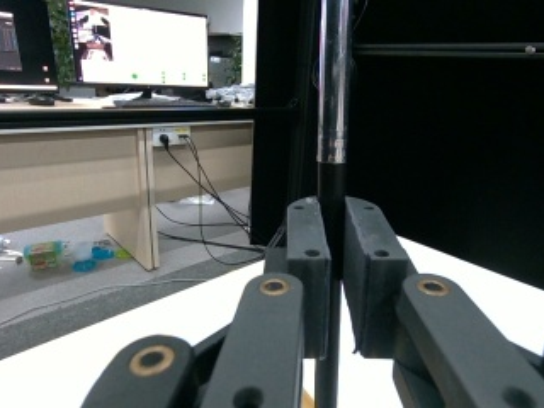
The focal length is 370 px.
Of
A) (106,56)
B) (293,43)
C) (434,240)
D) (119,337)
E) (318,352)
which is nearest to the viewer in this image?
(318,352)

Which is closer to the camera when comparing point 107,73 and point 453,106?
point 453,106

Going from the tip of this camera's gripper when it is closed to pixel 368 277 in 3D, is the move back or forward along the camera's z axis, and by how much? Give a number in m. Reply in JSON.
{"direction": "back", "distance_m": 0.034}

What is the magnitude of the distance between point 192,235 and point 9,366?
68.54 inches

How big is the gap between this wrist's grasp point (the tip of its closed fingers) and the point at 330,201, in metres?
0.007

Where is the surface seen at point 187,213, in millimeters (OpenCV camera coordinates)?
(-517, 58, 2339)

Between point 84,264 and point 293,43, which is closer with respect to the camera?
point 293,43

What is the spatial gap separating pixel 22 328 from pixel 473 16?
5.940 feet

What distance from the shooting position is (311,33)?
50.85 inches

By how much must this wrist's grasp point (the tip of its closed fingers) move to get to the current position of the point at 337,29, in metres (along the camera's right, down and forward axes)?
(-0.002, -0.052, -0.016)

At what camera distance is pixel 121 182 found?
1538mm

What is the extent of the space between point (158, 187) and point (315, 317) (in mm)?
1650

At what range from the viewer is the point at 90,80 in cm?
164.6

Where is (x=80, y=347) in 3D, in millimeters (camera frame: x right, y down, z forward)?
(-196, 148, 393)

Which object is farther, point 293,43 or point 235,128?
point 235,128

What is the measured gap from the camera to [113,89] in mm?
1722

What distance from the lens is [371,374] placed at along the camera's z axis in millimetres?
341

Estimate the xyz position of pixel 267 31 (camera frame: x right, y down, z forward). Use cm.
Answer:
(-1.2, -60.3, 128.6)

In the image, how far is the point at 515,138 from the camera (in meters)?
0.972

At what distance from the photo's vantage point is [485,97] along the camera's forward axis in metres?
1.014

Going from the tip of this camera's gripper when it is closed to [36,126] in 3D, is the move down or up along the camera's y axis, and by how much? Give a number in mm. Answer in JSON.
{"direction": "up", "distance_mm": 189}

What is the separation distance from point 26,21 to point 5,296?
1088mm

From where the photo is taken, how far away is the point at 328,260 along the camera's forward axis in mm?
79

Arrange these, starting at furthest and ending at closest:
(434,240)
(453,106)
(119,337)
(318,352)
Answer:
(434,240)
(453,106)
(119,337)
(318,352)

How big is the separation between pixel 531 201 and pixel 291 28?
0.967 m

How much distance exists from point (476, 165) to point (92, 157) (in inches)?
52.93

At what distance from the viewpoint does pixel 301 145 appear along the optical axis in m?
1.437
